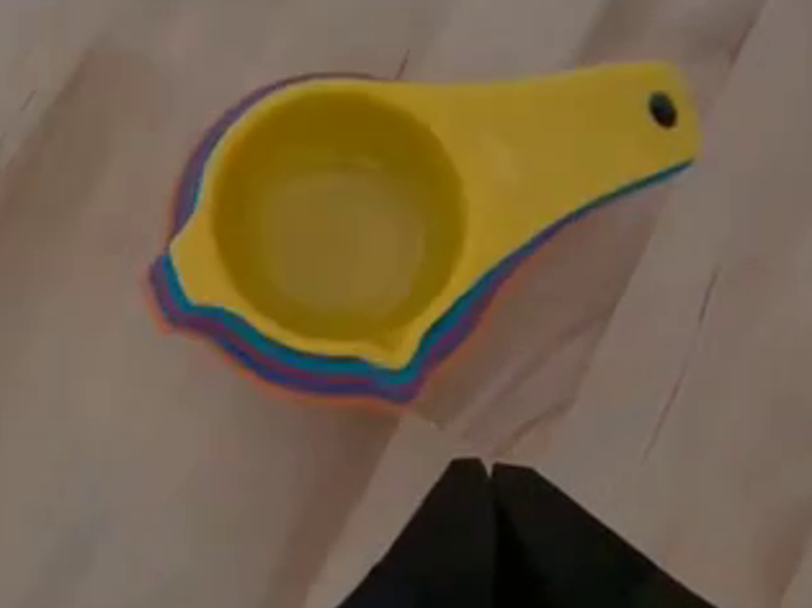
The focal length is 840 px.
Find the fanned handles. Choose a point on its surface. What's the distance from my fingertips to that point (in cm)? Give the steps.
Where the fingertips would meet: pixel (493, 501), depth ≈ 11.0 cm
Fanned handles: pixel (578, 130), depth ≈ 20.9 cm
Ahead = object depth − fingertip depth = 20.9 − 11.0 = 9.9 cm
Right of the fingertips ≈ 3.1 cm
Down from the fingertips ≈ -7.6 cm
Total distance = √(ahead² + right² + down²) = √(9.9² + 3.1² + (-7.6)²) = 12.9 cm
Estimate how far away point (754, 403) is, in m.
0.276
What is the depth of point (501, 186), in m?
0.199
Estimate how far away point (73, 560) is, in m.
0.248
